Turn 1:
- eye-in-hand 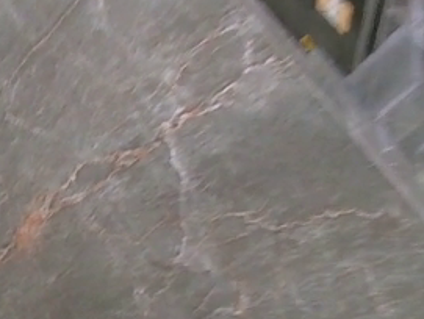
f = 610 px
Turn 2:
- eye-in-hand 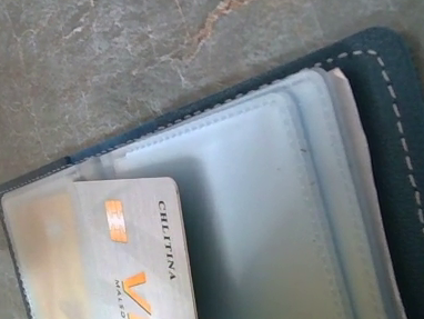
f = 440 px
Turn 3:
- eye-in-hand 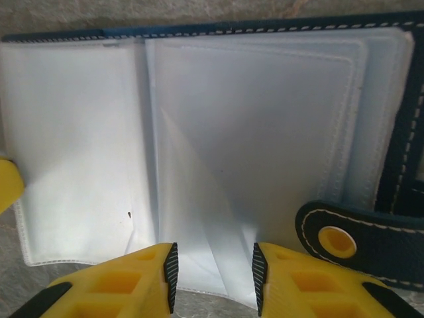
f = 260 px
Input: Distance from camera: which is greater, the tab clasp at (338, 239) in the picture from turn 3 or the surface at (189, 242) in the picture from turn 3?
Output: surface at (189, 242) in the picture from turn 3
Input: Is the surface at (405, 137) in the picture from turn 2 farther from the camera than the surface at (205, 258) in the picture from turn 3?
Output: Nope
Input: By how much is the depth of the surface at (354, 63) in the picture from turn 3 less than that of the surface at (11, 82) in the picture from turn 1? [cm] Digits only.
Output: 16.3
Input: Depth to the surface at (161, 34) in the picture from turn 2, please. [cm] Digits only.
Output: 10.8
